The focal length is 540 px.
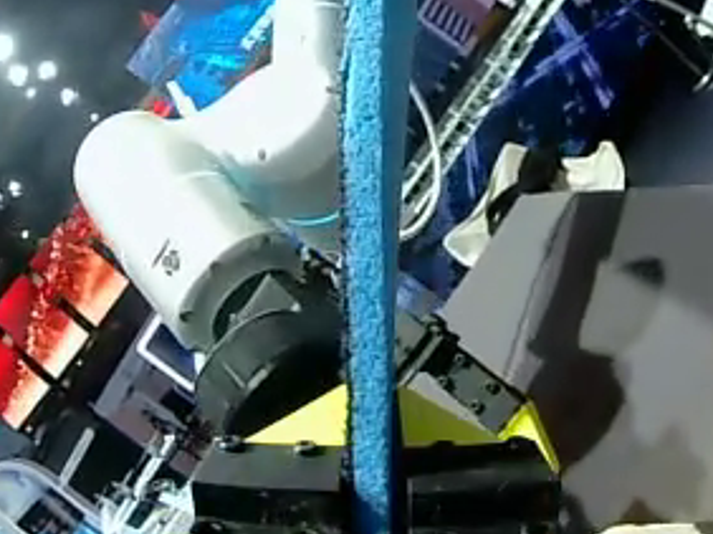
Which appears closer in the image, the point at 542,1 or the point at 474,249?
the point at 474,249

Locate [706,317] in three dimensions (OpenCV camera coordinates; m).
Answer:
(0.254, 0.045, 0.332)

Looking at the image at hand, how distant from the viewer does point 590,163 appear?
153.4 centimetres

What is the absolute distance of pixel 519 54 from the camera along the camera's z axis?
2.273 m

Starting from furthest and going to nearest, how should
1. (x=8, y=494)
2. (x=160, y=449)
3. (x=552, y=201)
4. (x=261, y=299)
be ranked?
(x=160, y=449) → (x=8, y=494) → (x=552, y=201) → (x=261, y=299)

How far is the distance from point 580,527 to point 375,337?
0.341m

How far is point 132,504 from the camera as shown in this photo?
4.762 meters

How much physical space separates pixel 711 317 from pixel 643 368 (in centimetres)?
6.9

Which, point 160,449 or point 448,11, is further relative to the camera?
point 160,449

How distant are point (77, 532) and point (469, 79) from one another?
563.3cm

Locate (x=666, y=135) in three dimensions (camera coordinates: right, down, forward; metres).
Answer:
(1.366, -0.550, 2.029)

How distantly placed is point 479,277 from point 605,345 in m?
0.438

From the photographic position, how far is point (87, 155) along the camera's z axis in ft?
1.168

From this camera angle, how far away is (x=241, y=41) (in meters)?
2.189

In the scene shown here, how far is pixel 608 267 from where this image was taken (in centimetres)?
51.0

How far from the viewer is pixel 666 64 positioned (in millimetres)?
2237

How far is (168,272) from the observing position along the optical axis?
0.976 ft

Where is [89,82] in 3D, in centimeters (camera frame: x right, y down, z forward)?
(-320.1, -206.1, 549.9)

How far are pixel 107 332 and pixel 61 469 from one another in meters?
1.835

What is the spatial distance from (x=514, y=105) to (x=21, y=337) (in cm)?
629.8

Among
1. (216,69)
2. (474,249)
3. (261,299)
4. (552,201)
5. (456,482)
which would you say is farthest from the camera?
(216,69)

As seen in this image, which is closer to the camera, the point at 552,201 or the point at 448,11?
the point at 552,201

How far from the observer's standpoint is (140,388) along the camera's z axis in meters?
6.047
